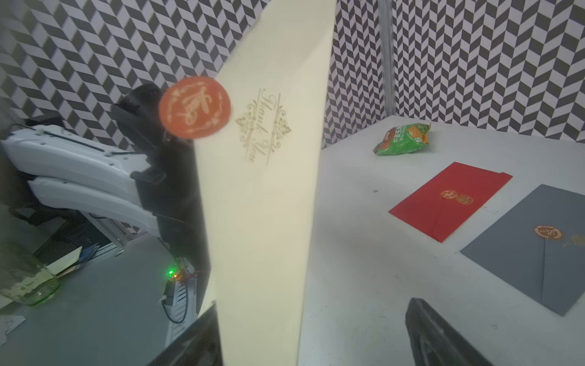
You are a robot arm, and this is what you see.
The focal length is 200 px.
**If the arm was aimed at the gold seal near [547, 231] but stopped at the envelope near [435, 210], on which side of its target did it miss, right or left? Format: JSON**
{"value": "left"}

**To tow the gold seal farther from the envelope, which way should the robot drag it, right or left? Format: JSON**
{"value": "right"}

